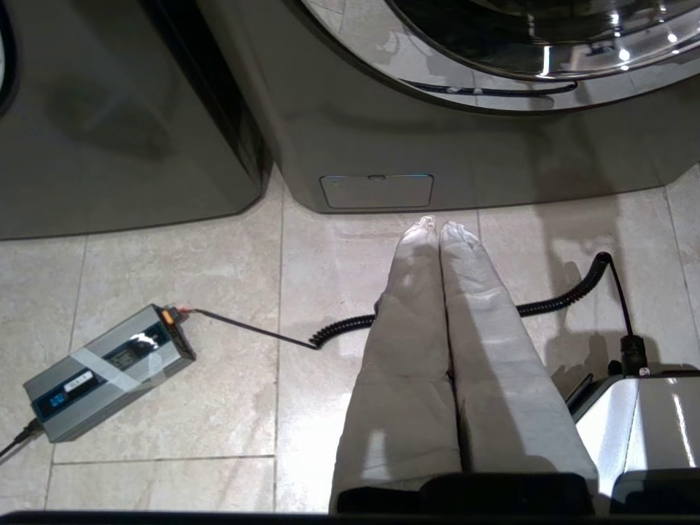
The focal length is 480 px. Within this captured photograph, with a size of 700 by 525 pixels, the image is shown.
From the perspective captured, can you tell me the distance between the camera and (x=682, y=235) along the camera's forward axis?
746 mm

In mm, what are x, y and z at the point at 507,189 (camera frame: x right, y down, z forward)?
(239, -112, 711)

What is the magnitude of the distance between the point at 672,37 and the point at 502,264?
1.355 ft

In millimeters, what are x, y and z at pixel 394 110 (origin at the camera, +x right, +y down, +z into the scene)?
(49, -166, 521)

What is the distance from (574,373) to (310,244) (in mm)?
464

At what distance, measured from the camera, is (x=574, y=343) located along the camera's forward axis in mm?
715

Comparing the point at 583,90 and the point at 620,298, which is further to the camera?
the point at 620,298

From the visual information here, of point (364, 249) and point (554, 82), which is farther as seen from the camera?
point (364, 249)

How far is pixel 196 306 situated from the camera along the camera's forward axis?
2.590 ft

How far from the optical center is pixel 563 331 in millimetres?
722

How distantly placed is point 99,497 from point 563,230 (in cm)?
82.0

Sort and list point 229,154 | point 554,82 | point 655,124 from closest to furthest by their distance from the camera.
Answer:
point 554,82 → point 655,124 → point 229,154

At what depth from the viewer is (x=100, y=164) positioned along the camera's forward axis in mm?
633

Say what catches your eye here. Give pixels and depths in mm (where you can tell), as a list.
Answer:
- tiled floor [181,422]: 738 mm
- grey charger box [109,372]: 718 mm
- coiled cable [591,277]

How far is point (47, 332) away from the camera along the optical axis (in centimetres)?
80.2

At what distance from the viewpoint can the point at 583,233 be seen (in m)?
0.76

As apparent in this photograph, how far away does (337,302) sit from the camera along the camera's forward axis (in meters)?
0.77

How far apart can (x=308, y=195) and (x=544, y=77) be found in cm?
39.6
